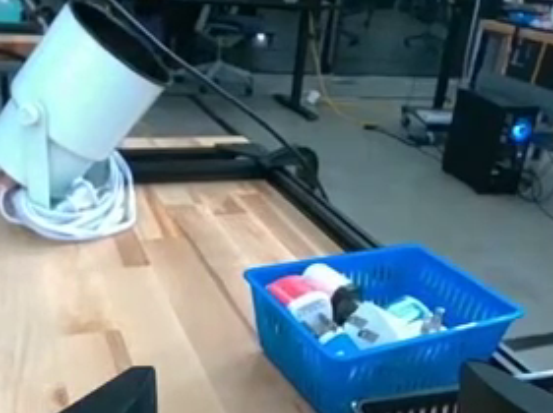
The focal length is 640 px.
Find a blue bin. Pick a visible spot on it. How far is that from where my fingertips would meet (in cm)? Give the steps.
Where the fingertips would meet: pixel (323, 404), depth ~ 10.9 cm
Blue bin: pixel (396, 272), depth ~ 48.7 cm
Forward = object depth - fingertip depth = 48.7 - 10.9 = 37.8 cm
Right of the fingertips ~ 9.2 cm
Down from the fingertips ~ -3.6 cm
Straight-line distance = sqrt(forward**2 + right**2 + down**2) = sqrt(37.8**2 + 9.2**2 + (-3.6)**2) = 39.1 cm
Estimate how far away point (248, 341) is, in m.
0.463
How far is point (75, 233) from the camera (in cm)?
58.1
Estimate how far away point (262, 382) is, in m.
0.420
